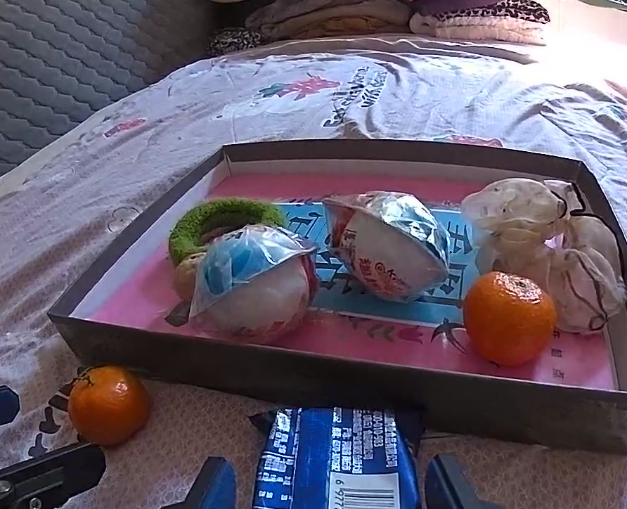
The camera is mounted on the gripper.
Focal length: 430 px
> how far away is pixel <595, 169> from the camera in this shot
[A] 19.0 centimeters [B] 33.0 centimeters [C] 10.9 centimeters
[B]
> Work out how far pixel <96, 170> is from the camera's viewpoint.
[A] 32.2 centimeters [B] 72.3 centimeters [C] 21.5 centimeters [D] 48.2 centimeters
[D]
> How far off is pixel <296, 395> from whoever took this picture?
[A] 17.0 centimeters [B] 34.3 centimeters
[A]
> Depth reading at pixel <367, 434>?
[A] 21.4 centimeters [B] 34.4 centimeters [C] 13.4 centimeters [D] 8.3 centimeters
[C]
> I want to know how far pixel <369, 334> is from the camera.
[A] 5.3 centimeters [B] 12.9 centimeters [C] 20.1 centimeters [D] 8.3 centimeters
[C]
